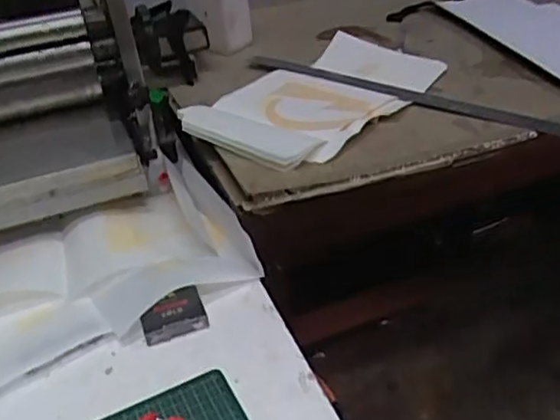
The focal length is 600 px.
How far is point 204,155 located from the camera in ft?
2.307

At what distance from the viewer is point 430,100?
0.772m

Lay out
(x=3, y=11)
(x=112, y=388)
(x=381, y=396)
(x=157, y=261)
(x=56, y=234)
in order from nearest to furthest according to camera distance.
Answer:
(x=112, y=388) < (x=157, y=261) < (x=56, y=234) < (x=3, y=11) < (x=381, y=396)

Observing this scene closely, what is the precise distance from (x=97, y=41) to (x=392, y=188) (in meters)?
0.413

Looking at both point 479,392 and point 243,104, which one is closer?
point 243,104

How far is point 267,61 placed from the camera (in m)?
0.941

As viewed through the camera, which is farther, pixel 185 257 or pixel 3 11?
pixel 3 11

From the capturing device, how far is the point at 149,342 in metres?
0.563

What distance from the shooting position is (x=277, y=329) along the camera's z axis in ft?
1.875

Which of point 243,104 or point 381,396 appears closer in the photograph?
point 243,104

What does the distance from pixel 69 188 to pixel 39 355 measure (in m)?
0.198

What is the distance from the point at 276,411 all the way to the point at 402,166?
0.280 metres

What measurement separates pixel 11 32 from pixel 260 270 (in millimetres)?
431

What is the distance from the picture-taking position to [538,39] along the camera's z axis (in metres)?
1.064

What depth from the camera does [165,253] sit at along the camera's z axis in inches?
25.48

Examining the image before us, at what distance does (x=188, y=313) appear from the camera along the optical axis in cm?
57.9

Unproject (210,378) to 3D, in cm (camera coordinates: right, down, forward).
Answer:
(-6.1, 14.7, 52.4)

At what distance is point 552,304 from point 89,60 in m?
1.073

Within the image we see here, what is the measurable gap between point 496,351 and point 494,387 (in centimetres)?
7.7

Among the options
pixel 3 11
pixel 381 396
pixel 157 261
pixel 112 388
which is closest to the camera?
pixel 112 388

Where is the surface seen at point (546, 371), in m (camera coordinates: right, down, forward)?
(0.565, 0.342, 1.272)

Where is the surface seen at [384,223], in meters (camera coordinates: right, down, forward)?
(0.122, 0.016, 0.699)

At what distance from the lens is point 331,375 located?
51.56 inches
